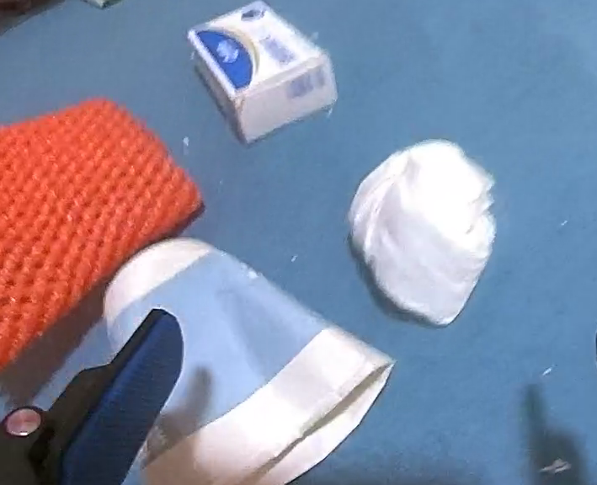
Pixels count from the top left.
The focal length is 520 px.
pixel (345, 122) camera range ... 26 cm
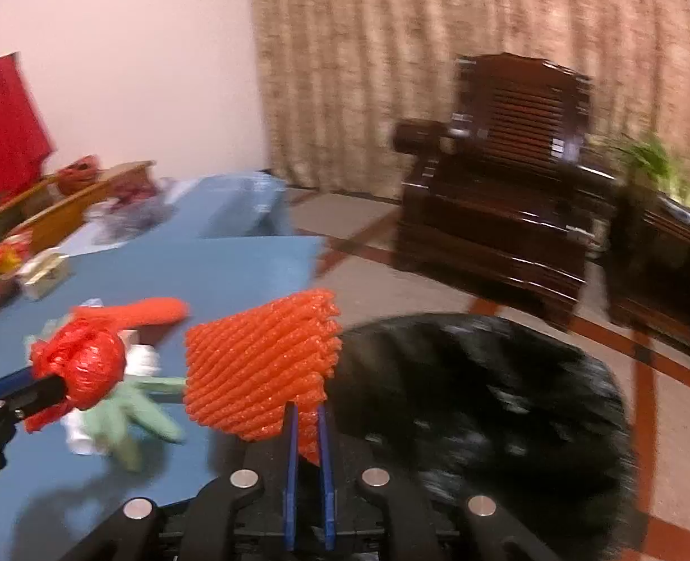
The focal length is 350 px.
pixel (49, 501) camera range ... 19 cm
